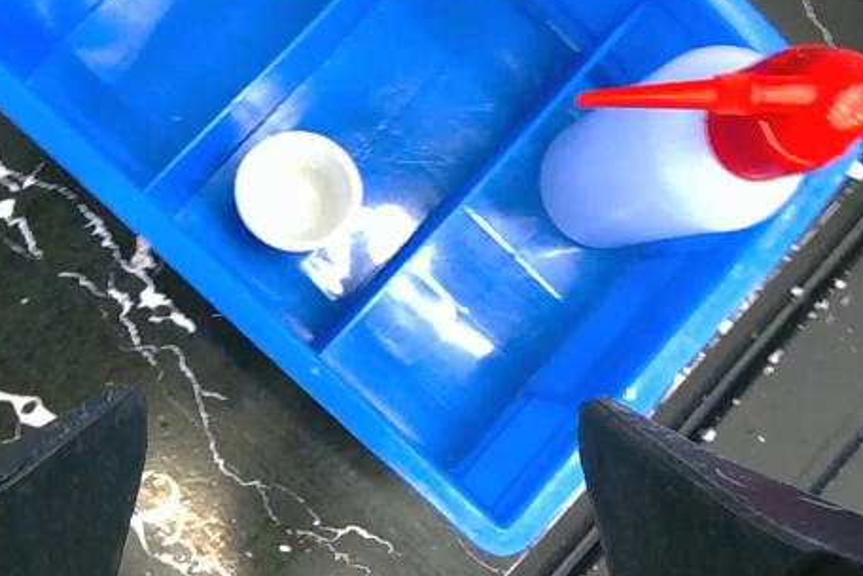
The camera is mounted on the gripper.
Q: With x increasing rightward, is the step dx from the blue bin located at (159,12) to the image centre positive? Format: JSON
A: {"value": "yes"}
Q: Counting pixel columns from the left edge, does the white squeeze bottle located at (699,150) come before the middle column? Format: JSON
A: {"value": "no"}
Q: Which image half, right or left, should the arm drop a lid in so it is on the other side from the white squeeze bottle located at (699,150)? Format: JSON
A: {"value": "left"}
